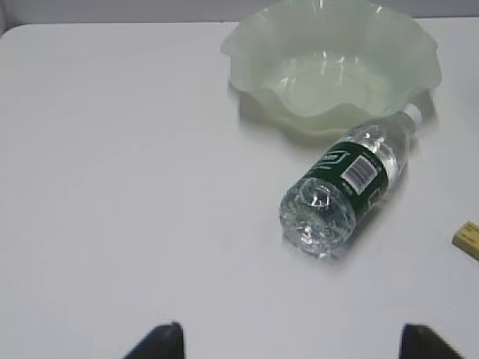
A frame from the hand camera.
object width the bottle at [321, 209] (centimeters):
5.7
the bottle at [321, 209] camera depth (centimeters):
41.9
